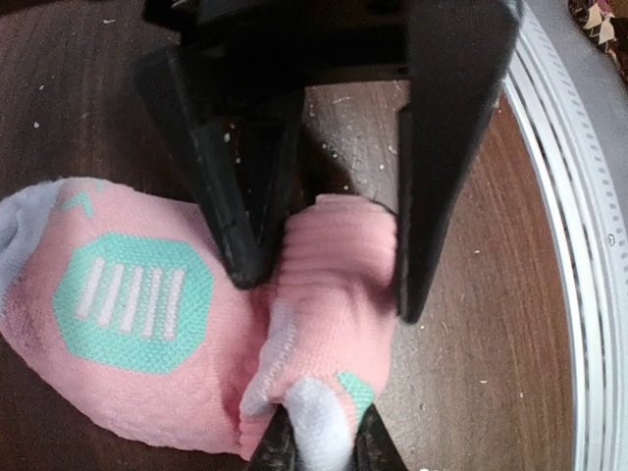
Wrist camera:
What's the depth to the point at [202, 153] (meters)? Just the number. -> 0.083
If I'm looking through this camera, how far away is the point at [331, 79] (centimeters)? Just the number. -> 10.8
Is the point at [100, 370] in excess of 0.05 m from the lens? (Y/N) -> Y
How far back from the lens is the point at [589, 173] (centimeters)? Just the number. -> 20.6
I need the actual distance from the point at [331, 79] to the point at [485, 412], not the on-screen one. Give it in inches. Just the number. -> 6.5
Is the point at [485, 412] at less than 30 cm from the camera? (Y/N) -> Y
